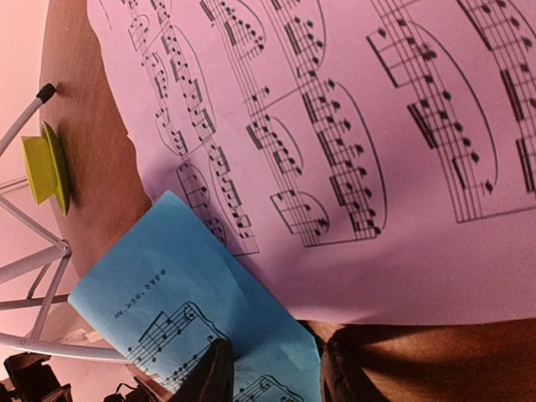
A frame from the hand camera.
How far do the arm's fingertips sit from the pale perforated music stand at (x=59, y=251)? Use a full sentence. From the fingertips, the distance to the pale perforated music stand at (x=59, y=251) comes to 32.9 cm.
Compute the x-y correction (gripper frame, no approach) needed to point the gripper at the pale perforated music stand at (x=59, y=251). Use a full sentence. Aligning the claw with the pale perforated music stand at (x=59, y=251) in gripper coordinates takes 26.9 cm left and 8.7 cm down.
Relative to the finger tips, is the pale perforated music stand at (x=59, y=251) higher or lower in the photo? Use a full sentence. The pale perforated music stand at (x=59, y=251) is higher in the photo.
